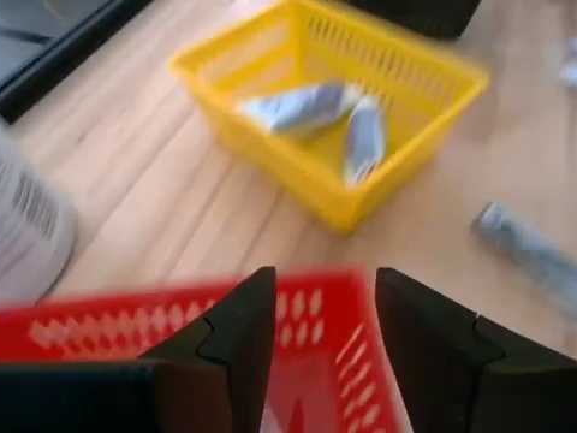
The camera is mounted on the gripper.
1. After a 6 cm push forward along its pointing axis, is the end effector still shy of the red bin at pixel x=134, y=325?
No
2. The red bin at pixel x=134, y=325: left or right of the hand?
left
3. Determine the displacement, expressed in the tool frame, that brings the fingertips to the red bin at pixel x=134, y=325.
7.3 cm left, then 3.6 cm down, then 3.4 cm forward
